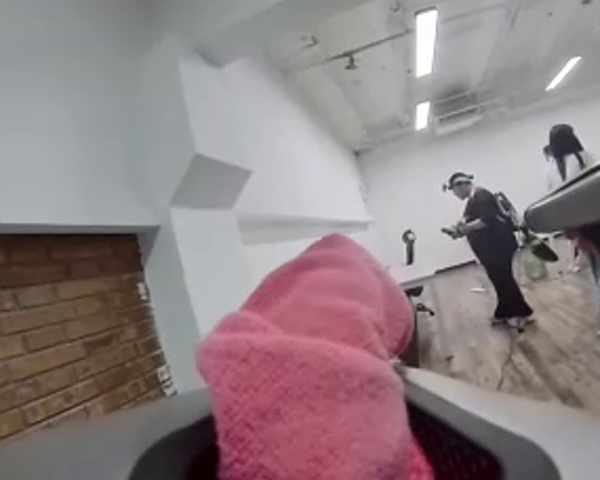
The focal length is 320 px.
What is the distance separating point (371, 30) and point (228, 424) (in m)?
3.311

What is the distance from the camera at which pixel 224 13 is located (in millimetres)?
1068

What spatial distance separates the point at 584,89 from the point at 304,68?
4.909m

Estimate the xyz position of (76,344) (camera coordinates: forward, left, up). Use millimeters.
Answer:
(800, 636, -304)

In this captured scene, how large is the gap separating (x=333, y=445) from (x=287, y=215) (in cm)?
203.0

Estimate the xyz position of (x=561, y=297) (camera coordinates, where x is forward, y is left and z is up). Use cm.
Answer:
(255.8, -254.6, -62.0)

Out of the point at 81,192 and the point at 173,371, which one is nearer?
the point at 81,192

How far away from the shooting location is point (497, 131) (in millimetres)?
4475

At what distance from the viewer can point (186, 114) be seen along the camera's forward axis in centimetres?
101.3

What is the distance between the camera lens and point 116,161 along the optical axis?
0.937 metres

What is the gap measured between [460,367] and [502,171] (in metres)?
3.728

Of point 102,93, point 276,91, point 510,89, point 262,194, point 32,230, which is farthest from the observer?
point 510,89

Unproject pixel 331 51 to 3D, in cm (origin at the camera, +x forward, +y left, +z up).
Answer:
(280.2, -29.4, 185.2)

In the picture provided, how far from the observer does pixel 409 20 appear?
8.254ft

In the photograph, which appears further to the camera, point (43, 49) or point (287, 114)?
point (287, 114)

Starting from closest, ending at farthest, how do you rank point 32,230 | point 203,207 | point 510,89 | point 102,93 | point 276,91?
1. point 32,230
2. point 102,93
3. point 203,207
4. point 276,91
5. point 510,89

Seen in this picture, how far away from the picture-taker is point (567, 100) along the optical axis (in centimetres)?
398.0

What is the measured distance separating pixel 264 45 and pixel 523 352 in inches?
99.89

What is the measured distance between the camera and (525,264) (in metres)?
3.631

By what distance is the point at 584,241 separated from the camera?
217 mm

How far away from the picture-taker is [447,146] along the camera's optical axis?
479.1cm

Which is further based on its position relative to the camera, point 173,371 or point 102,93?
point 173,371

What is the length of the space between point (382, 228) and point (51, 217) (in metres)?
4.886
